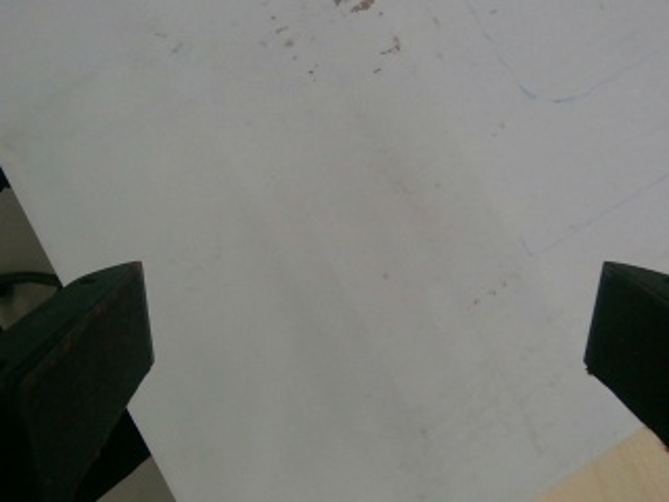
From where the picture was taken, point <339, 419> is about 0.261 m away.
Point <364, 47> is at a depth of 0.284 m.
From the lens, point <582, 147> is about 0.292 m away.
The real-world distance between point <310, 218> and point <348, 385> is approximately 0.100 m.
